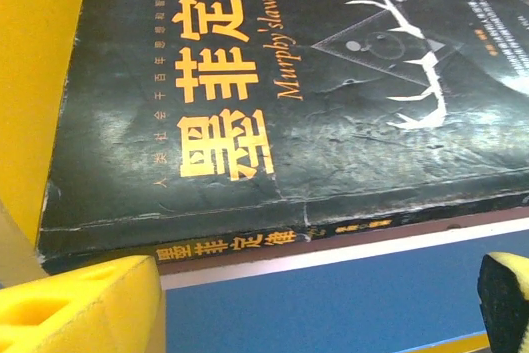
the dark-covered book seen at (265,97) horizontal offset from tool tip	17 millimetres left
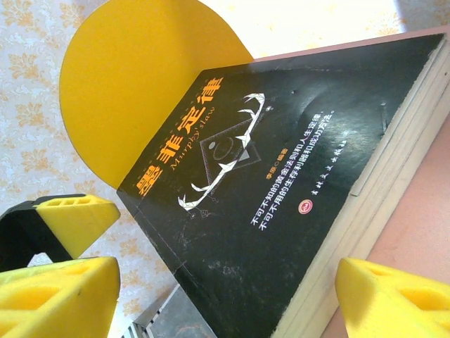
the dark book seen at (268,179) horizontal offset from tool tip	18 millimetres right
